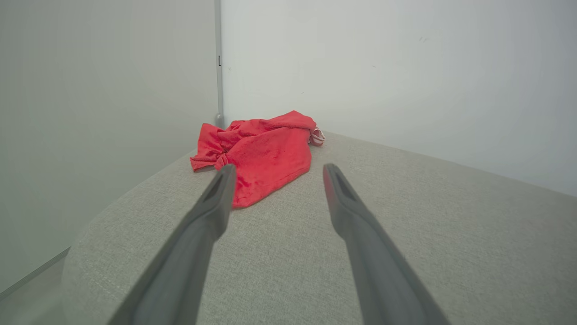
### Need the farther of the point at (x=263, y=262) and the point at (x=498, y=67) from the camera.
The point at (x=498, y=67)

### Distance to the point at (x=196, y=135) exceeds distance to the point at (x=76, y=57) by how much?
15.4 inches

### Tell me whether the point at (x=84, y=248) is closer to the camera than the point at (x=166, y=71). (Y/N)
Y

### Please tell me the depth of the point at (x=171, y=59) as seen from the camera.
24.3 inches

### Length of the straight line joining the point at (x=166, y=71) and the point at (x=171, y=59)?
1.6 inches

